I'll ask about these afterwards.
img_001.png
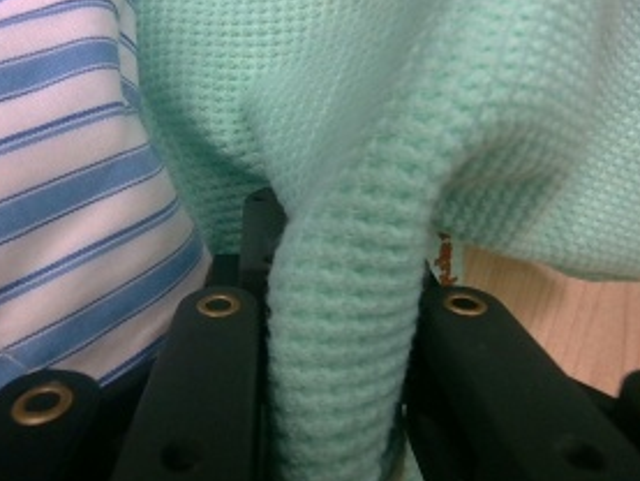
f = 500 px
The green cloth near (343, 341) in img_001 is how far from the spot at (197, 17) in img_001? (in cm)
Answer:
9.4 cm.
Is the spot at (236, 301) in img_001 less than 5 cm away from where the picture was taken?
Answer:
No.
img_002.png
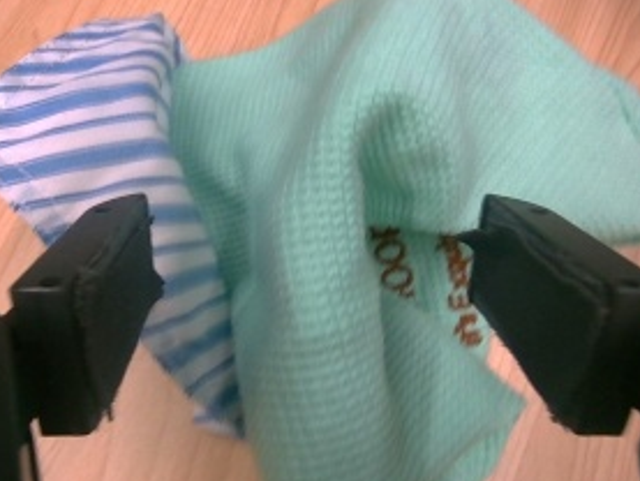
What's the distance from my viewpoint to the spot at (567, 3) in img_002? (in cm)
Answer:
21.4 cm.
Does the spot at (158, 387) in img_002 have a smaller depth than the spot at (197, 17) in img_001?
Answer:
No.
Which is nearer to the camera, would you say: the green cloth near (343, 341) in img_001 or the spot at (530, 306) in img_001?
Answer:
The green cloth near (343, 341) in img_001.
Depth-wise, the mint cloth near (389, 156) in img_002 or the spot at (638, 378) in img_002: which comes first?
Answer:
The spot at (638, 378) in img_002.
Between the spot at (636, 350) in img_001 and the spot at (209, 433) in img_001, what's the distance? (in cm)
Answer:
15.7 cm.
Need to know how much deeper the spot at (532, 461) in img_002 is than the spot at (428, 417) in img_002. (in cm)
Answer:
3.5 cm.
